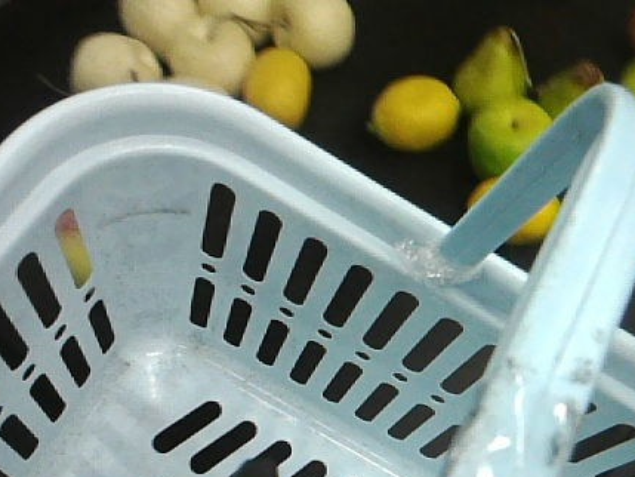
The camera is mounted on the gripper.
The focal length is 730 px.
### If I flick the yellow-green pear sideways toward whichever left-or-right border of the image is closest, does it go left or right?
right

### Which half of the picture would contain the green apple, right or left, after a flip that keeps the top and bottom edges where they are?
left

